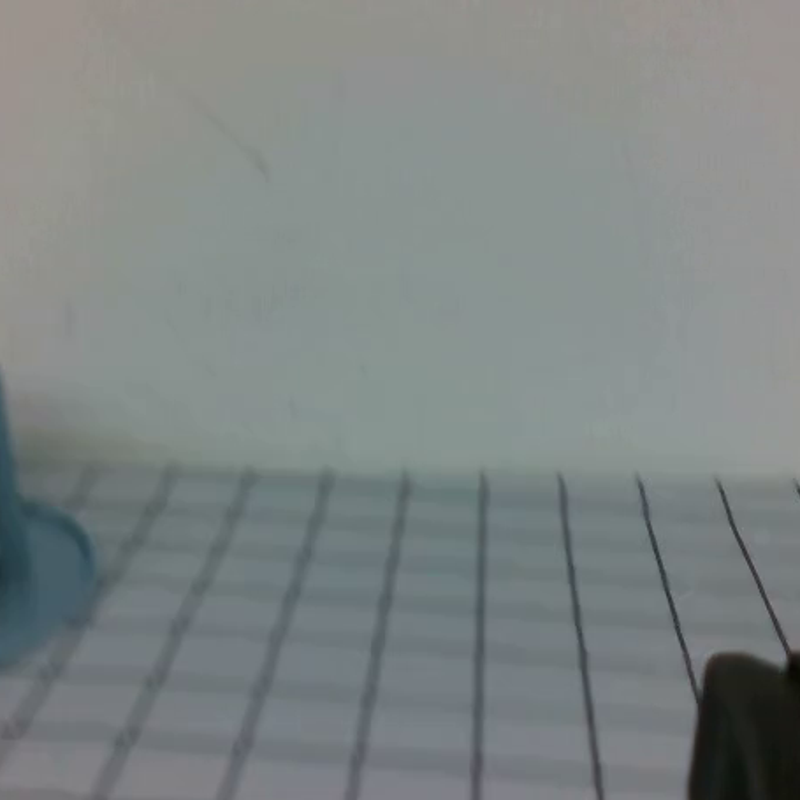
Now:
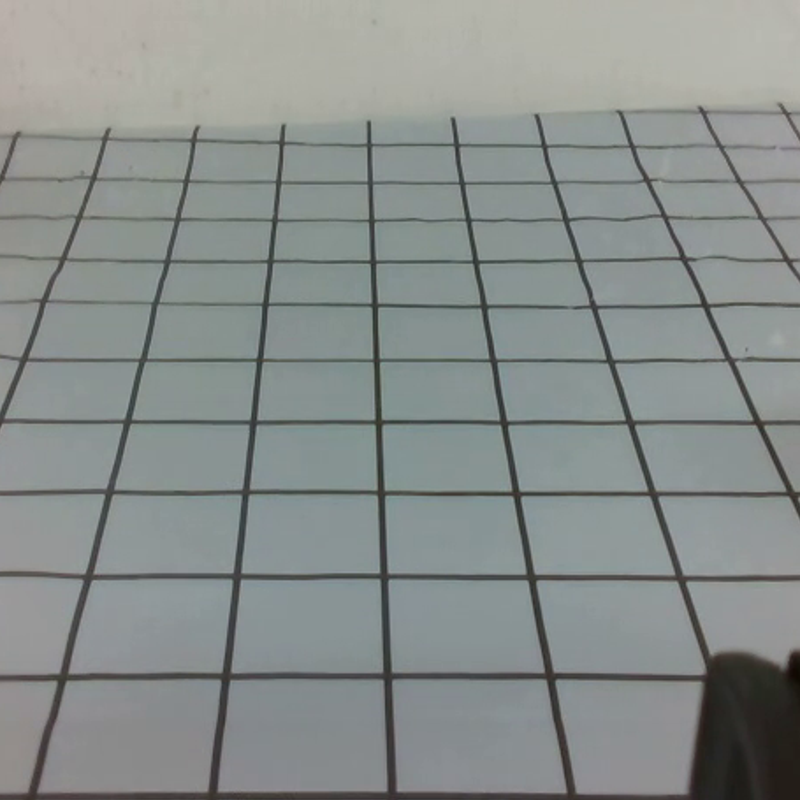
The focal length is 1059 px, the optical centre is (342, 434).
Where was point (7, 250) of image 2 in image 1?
[156, 578]
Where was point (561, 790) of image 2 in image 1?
out of view
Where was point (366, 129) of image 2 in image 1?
[479, 477]
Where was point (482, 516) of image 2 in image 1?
out of view
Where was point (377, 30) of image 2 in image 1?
[494, 400]
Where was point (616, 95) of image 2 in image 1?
[714, 464]
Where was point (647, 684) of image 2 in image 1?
out of view
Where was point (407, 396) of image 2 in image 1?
[508, 753]
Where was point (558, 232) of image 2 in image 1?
[658, 595]
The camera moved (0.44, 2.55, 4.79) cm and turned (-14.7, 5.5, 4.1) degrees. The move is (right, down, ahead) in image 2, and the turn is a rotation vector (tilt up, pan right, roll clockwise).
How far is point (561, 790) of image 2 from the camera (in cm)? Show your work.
Same point in image 1: out of view, so can't triangulate
Depth by eye ≈ 28.2 cm
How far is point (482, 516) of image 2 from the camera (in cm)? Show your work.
Same point in image 1: out of view, so can't triangulate
Depth by eye ≈ 35.4 cm
